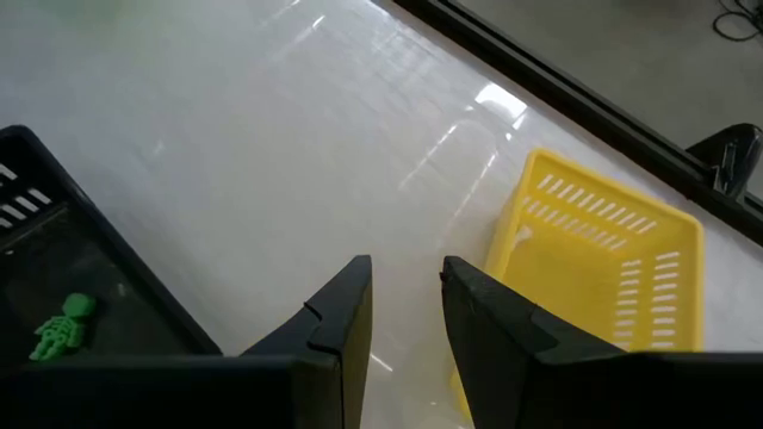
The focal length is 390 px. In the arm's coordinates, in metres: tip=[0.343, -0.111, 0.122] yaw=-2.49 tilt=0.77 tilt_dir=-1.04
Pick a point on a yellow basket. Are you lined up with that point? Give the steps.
Yellow basket: at (596, 262)
Where the gripper would land, going straight down: (372, 328)
Offset right in the picture ≈ 0.154 m
Offset up in the picture ≈ 0.046 m
Picture right, in the arm's axes = (cos(yaw), sin(yaw)) = (cos(-2.49), sin(-2.49)) = (-0.795, -0.606)
Picture up, in the arm's axes = (-sin(yaw), cos(yaw)) = (0.606, -0.795)
Move = offset right × picture right + offset up × picture up = 0.154 × (-0.795, -0.606) + 0.046 × (0.606, -0.795) = (-0.095, -0.130) m
Target = tip + move = (0.343, -0.111) + (-0.095, -0.130) = (0.248, -0.241) m
Length of the move = √((-0.095)² + (-0.130)²) = 0.161 m
Lined up (within 0.02 m)? 0.161 ≥ 0.02, so no
